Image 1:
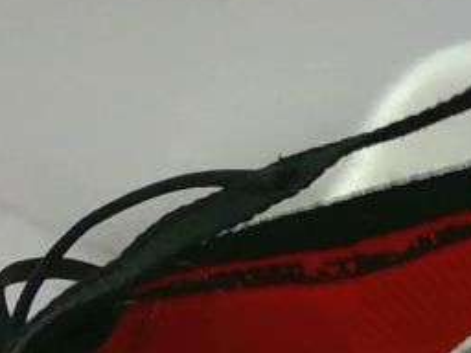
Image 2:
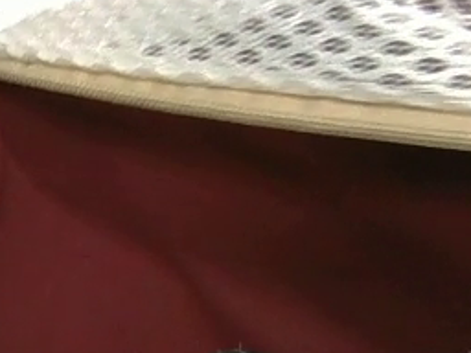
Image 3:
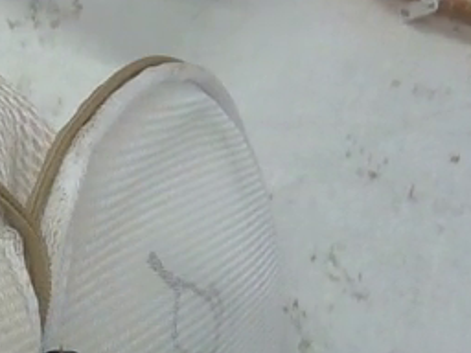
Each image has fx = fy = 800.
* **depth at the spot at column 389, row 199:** 388 mm
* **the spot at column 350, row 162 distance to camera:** 392 mm
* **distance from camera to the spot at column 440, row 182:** 399 mm
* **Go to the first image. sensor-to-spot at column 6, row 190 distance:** 689 mm
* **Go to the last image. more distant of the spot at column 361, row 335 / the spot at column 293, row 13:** the spot at column 293, row 13
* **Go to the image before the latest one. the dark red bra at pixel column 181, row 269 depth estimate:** 157 mm
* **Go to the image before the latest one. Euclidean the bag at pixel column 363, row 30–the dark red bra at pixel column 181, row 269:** 54 mm
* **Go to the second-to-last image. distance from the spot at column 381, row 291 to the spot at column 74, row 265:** 57 mm
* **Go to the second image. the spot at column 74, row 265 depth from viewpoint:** 155 mm
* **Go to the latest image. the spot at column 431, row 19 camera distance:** 441 mm
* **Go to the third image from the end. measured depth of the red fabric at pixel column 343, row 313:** 130 mm
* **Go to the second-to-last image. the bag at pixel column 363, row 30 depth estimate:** 139 mm
